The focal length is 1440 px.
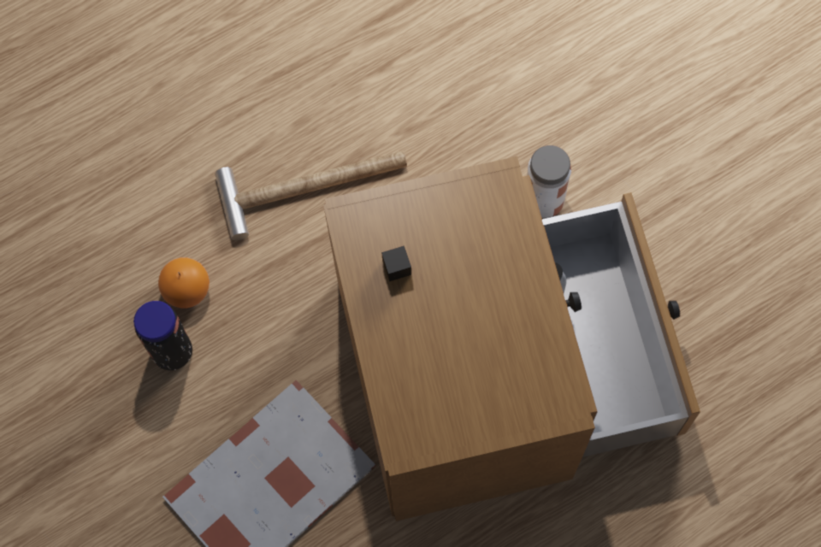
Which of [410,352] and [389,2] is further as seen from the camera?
[389,2]

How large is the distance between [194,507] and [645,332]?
680 mm

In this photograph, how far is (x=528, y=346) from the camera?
1.777 metres

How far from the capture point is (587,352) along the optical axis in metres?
2.068

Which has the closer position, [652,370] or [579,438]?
[579,438]

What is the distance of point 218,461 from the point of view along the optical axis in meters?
2.030

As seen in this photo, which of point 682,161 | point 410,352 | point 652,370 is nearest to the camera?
point 410,352

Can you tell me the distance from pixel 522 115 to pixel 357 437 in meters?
0.564

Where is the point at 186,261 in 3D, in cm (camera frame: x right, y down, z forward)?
(-32.4, -1.8, 208.0)

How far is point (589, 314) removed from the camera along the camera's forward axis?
2.088 metres

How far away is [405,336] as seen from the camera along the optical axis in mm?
1784

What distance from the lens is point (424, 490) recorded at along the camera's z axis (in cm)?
185.1

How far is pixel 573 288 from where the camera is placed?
82.74 inches

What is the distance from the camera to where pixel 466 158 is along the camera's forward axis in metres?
2.195

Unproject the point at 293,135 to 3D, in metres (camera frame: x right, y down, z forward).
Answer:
(-0.179, -0.212, 2.212)

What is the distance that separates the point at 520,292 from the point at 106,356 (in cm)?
65.8

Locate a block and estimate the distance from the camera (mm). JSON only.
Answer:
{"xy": [397, 263], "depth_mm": 1785}

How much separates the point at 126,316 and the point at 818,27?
116.1 cm
